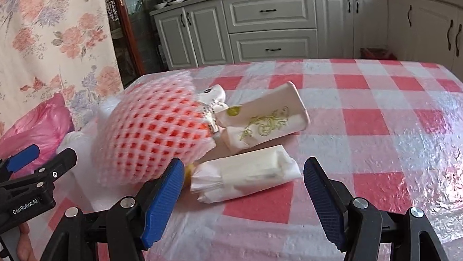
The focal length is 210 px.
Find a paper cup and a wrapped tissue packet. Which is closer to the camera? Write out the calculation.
Paper cup: at (269, 119), depth ≈ 21.5 cm
Wrapped tissue packet: at (246, 176), depth ≈ 17.0 cm
Comparison: 17.0 < 21.5
Answer: wrapped tissue packet
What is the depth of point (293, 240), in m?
0.134
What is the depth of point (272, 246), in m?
0.133
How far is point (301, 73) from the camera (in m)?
0.370
